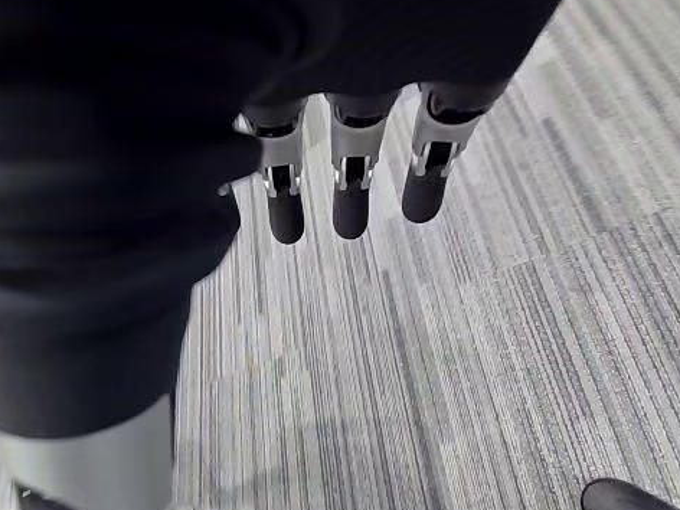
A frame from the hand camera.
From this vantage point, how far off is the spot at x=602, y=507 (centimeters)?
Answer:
49.1
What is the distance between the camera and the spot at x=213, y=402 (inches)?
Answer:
34.8
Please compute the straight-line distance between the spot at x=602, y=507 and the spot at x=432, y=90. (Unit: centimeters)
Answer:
55.3
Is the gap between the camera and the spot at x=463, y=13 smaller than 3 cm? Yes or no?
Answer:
no
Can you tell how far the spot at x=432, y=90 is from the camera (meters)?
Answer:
0.096
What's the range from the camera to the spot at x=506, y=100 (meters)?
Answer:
0.762
